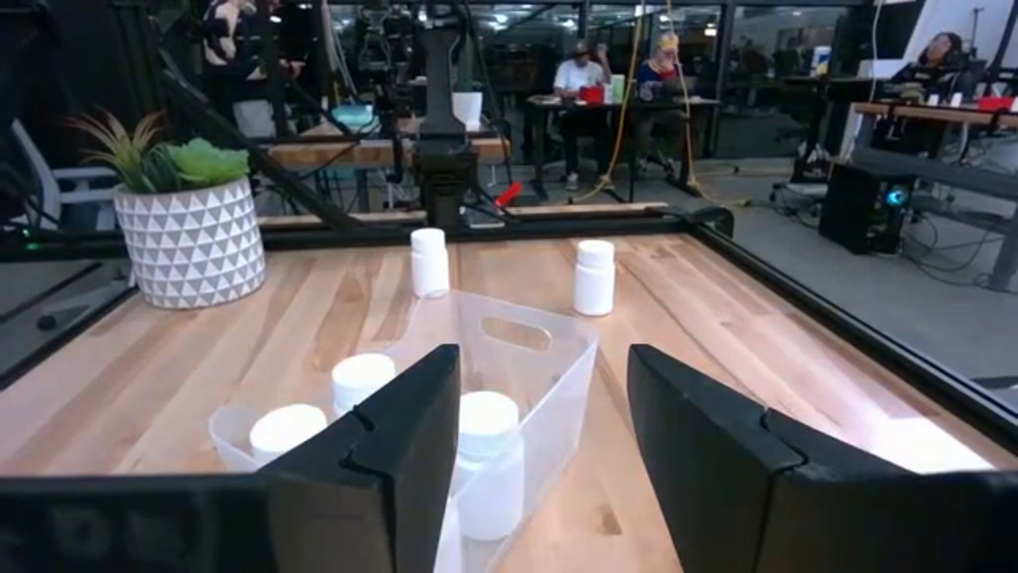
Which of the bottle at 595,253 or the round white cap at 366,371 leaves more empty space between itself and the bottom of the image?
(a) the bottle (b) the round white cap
(a) the bottle

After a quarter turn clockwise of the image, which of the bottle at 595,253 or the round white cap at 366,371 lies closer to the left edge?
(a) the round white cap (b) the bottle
(a) the round white cap

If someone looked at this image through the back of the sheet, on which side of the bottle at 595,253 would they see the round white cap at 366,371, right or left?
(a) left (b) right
(b) right

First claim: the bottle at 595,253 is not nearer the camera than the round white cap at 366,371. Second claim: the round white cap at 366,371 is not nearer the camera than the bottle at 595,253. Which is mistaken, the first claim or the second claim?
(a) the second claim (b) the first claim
(a) the second claim

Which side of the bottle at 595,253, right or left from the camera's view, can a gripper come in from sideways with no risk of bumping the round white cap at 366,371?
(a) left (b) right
(b) right

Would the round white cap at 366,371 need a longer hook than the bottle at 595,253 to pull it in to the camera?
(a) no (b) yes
(a) no

